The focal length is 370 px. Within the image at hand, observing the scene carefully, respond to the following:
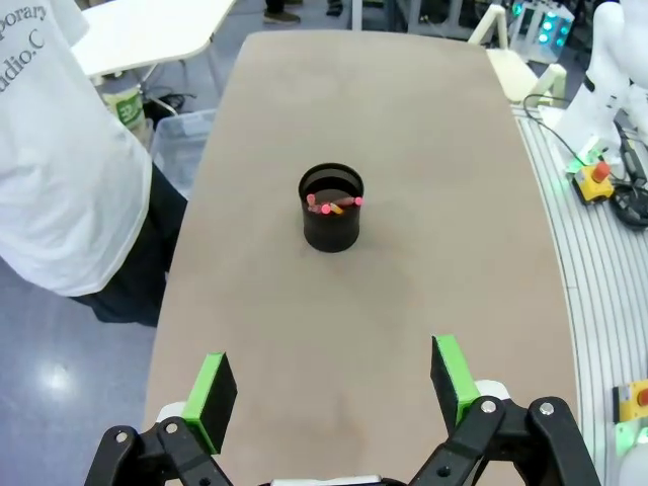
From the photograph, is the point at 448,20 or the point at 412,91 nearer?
the point at 412,91

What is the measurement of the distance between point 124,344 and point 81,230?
1081 millimetres

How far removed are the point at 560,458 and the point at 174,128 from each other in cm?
207.6

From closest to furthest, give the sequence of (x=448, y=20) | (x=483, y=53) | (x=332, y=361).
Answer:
1. (x=332, y=361)
2. (x=483, y=53)
3. (x=448, y=20)

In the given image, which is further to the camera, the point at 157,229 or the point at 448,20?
the point at 448,20

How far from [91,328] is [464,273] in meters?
1.603

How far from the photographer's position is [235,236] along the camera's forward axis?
53.9cm

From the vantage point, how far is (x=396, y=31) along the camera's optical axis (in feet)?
7.427

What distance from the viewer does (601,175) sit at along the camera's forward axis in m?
0.649

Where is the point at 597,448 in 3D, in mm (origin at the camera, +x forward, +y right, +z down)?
(473, 499, 365)

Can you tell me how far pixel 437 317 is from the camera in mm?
477

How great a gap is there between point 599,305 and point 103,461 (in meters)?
0.815

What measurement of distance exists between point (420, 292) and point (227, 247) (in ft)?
0.935

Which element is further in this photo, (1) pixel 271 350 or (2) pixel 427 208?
(2) pixel 427 208

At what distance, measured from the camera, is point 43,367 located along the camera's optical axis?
52.20 inches

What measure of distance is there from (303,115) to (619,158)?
82.9 cm

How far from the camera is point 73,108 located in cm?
44.7

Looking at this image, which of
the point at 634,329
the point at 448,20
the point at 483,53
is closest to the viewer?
the point at 634,329

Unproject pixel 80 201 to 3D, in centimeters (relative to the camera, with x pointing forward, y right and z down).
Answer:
(50.1, -40.0, -7.8)

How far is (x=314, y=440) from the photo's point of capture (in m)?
0.408

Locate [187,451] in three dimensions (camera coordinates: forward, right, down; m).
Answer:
(0.094, -0.042, 0.060)

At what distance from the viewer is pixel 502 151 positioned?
613 millimetres

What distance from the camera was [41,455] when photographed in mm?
1127
